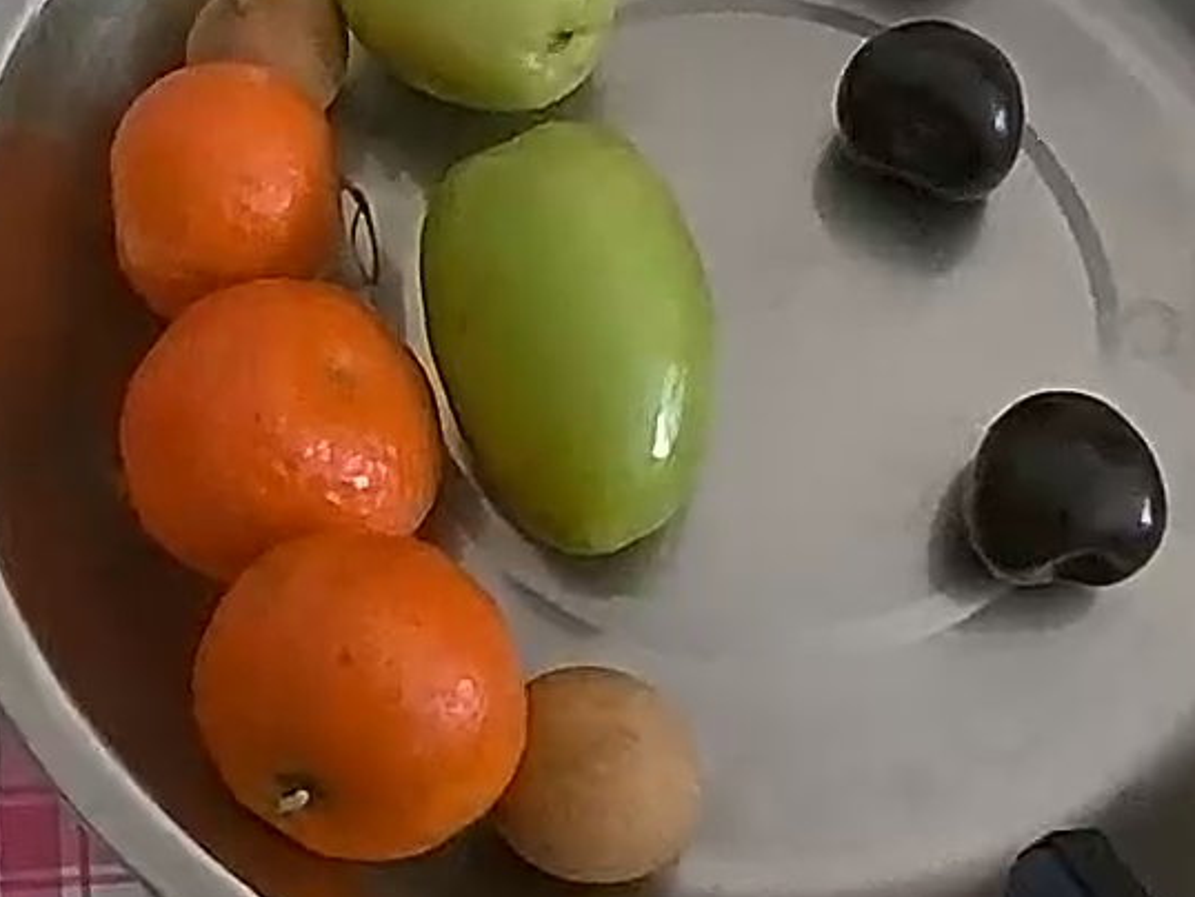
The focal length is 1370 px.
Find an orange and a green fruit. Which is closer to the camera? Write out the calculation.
Orange: pixel (360, 687), depth: about 13.4 cm
Green fruit: pixel (558, 267), depth: about 16.0 cm
Comparison: 13.4 < 16.0
Answer: orange
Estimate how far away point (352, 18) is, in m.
0.192
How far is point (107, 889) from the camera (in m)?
0.166
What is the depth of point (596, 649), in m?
0.175
